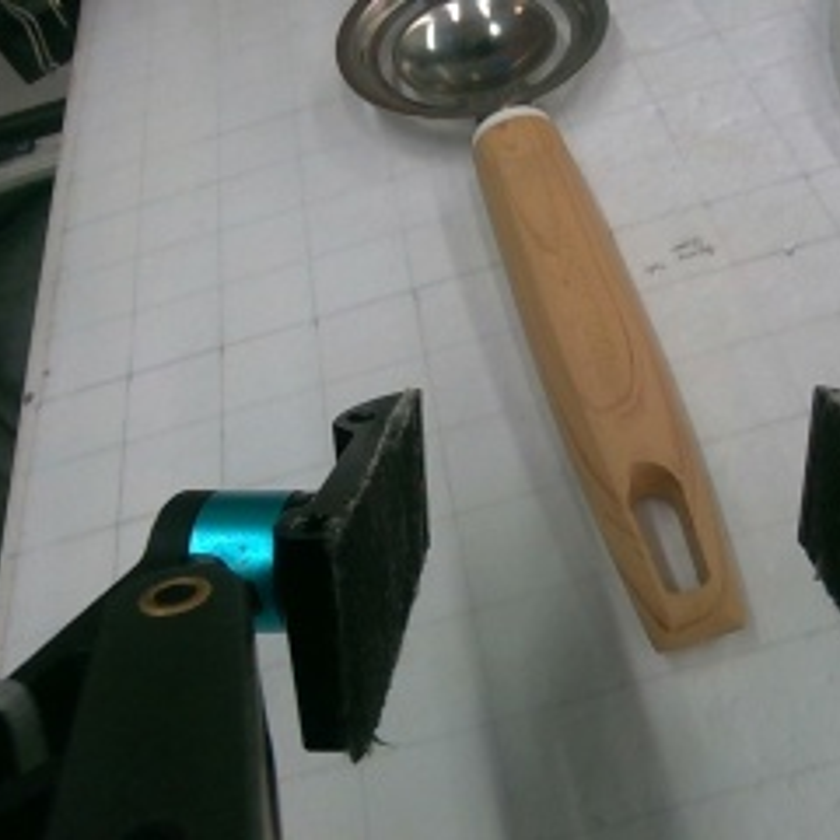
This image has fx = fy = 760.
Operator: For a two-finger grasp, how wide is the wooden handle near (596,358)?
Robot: approximately 0.8 inches
